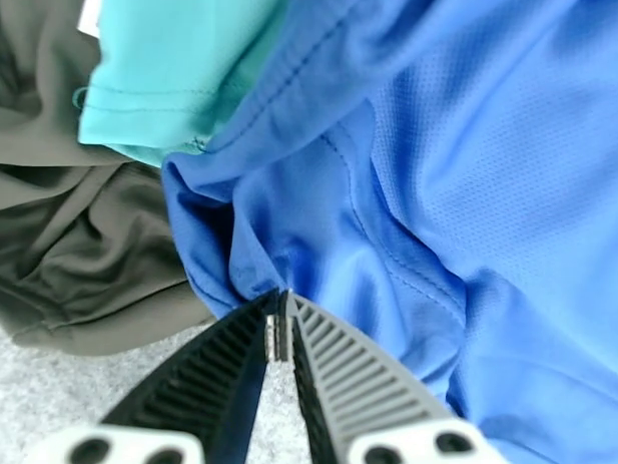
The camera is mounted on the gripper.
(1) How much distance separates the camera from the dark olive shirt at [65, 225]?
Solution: Approximately 167 mm.
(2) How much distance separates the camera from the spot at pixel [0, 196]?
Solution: Approximately 162 mm.
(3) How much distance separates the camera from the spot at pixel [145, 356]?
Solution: Approximately 182 mm.
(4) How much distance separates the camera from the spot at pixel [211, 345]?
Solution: Approximately 103 mm.
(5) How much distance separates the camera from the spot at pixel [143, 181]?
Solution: Approximately 162 mm.
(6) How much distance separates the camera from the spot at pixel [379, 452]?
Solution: Approximately 75 mm.
